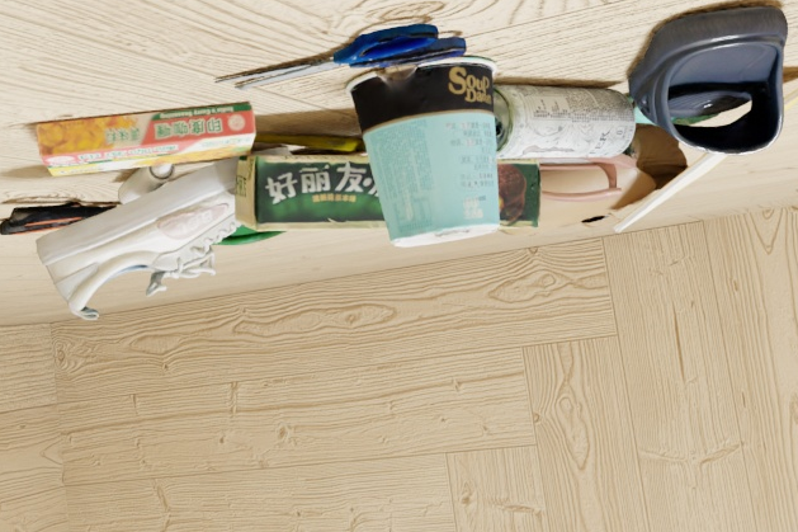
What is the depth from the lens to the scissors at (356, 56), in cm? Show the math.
Edges: (215, 79), (466, 42)
Real size parallel to the image plane ≈ 16.1 cm
Size in the image = √((466 − 215)² + (79 − 42)²) = 254 px
Focal length ≈ 1160 px
Distance from the camera = focal length × real size / size in the image = 1160 × 16.1 / 254 = 73.5 cm
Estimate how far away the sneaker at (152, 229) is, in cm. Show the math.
Edges: (40, 262), (236, 187)
Real size parallel to the image plane ≈ 18.6 cm
Size in the image = √((236 − 40)² + (262 − 187)²) = 210 px
Distance from the camera = focal length × real size / size in the image = 1160 × 18.6 / 210 = 102.7 cm
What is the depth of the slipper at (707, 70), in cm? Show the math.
Edges: (627, 78), (782, 78)
Real size parallel to the image plane ≈ 11.6 cm
Size in the image = 782 − 627 = 155 px
Distance from the camera = focal length × real size / size in the image = 1160 × 11.6 / 155 = 86.8 cm
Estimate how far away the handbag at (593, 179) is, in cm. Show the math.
Edges: (504, 208), (687, 161)
Real size parallel to the image plane ≈ 19.0 cm
Size in the image = √((687 − 504)² + (208 − 161)²) = 189 px
Distance from the camera = focal length × real size / size in the image = 1160 × 19.0 / 189 = 116.6 cm
